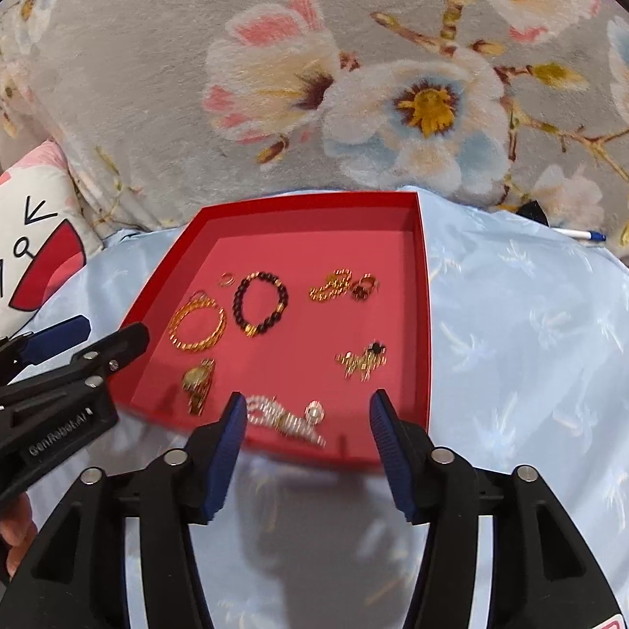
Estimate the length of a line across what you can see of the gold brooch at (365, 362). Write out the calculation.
Physical span ≈ 3.3 cm
Edges: (344, 370), (385, 355)
Apparent span = √((385 − 344)² + (370 − 355)²) = 44 px
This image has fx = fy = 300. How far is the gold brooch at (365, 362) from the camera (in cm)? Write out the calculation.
Depth = focal length × physical span ÷ apparent span = 300 × 3.3 ÷ 44 = 22.5 cm
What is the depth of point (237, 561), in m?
0.136
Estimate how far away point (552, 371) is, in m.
0.178
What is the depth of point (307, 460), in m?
0.155
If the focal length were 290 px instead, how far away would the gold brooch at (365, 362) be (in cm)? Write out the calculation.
Depth = focal length × physical span ÷ apparent span = 290 × 3.3 ÷ 44 = 21.8 cm
